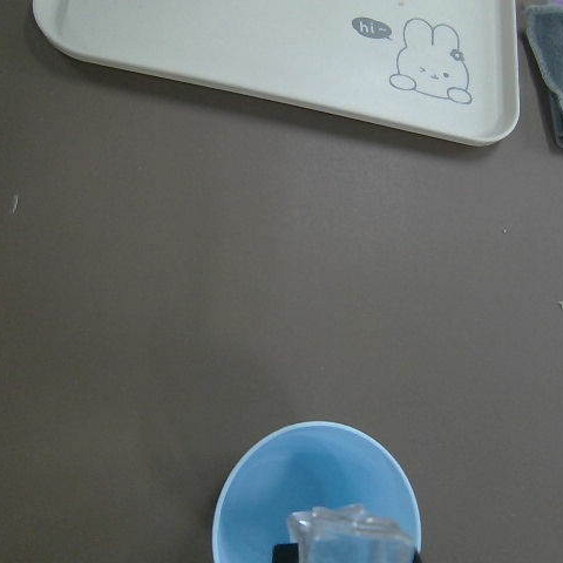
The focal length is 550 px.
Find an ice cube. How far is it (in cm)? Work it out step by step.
Position in the image: (347, 534)
Edges: (290, 533), (406, 533)
Size in pixels = 406 - 290 = 116 px
Physical size ≈ 3.3 cm
Distance = focal length × physical size / size in pixels = 550 × 3.3 / 116 = 15.6 cm
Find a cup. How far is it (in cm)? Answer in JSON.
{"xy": [284, 481], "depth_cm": 26.2}
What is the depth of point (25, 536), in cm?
24.1
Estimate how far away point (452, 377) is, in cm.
31.1
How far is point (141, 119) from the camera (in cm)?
31.4
